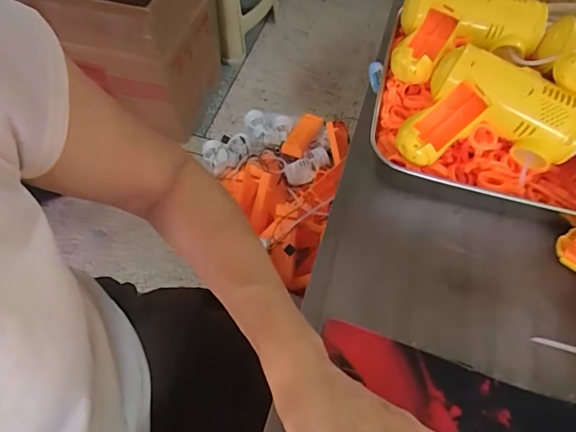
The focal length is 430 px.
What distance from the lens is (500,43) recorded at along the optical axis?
1.349 feet

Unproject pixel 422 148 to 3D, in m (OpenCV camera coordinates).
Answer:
(0.115, -0.059, 0.370)

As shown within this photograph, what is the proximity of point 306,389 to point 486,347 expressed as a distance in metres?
0.175

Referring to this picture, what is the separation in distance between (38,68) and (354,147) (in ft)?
1.051

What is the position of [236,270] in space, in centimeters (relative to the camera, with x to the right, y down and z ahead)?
(-3.6, 3.6, 30.1)

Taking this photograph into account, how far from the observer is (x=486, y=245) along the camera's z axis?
398 mm

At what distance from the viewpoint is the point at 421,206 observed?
0.414 meters

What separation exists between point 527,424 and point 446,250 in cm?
13.8

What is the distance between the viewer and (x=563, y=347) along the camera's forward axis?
35.3cm

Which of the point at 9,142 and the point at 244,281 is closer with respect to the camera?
the point at 9,142

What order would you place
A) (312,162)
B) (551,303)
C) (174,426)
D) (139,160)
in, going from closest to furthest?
(139,160), (551,303), (174,426), (312,162)

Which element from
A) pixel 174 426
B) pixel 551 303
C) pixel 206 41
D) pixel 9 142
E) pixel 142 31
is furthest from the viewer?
pixel 206 41

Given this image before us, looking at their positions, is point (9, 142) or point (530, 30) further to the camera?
point (530, 30)

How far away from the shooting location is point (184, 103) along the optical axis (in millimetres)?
1326

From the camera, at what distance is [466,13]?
0.411 metres

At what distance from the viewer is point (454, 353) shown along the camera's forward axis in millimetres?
353

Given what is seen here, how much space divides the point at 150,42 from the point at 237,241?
855mm

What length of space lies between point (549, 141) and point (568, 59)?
0.231 feet

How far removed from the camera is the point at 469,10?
0.410m

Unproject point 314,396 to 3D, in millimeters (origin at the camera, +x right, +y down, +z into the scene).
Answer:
(15, 100, 255)

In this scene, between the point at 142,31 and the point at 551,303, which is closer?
the point at 551,303

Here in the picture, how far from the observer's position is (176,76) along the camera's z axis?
119.1 cm

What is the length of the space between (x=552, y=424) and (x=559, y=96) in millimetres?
251
